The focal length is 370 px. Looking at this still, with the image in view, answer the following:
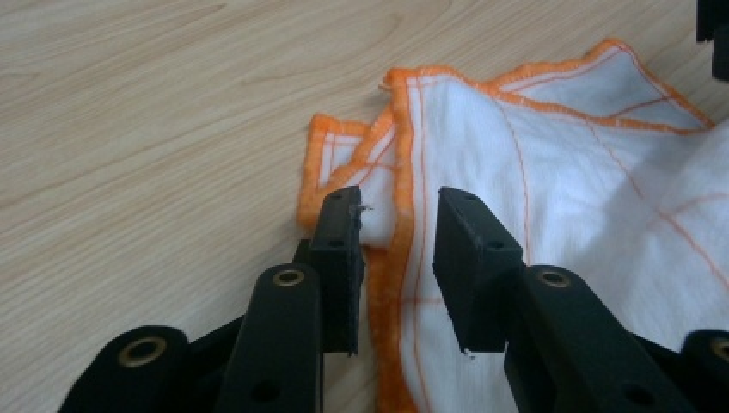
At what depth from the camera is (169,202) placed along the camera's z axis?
13.8 cm

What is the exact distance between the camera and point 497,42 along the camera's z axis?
0.675 ft

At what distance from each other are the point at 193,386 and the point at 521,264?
0.203 feet

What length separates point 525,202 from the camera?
0.12 metres

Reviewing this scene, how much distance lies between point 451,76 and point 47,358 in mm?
169

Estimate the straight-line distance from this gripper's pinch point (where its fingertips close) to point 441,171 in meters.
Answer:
0.03

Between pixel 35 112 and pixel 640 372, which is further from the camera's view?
pixel 35 112

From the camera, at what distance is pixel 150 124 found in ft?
0.51

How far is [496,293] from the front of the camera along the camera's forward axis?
73 millimetres

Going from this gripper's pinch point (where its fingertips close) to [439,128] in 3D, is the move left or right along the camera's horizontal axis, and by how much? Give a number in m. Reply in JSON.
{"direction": "right", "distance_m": 0.018}

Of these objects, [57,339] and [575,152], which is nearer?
[57,339]

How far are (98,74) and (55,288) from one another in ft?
0.33

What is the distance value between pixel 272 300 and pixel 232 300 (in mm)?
65

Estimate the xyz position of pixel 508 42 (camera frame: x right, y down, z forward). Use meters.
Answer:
(0.080, -0.092, 0.207)

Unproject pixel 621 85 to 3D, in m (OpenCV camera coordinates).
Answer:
(0.132, -0.063, 0.191)

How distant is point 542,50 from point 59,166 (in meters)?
0.24

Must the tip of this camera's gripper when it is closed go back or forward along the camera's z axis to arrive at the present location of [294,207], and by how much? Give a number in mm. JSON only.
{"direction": "forward", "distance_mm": 28}

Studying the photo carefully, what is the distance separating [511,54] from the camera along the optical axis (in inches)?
7.93

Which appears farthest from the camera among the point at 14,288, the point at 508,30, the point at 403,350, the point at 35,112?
the point at 508,30

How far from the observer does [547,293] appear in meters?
0.06

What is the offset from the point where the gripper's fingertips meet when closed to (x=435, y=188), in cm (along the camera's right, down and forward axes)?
(1.3, -1.3, 0.5)

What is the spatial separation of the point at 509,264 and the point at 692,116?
184 millimetres

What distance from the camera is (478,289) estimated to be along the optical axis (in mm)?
73

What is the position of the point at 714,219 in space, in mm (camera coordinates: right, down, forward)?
(110, 4, 116)

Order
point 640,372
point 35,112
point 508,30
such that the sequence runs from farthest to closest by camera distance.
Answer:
point 508,30 → point 35,112 → point 640,372

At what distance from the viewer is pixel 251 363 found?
0.05 meters

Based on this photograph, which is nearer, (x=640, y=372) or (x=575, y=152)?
(x=640, y=372)
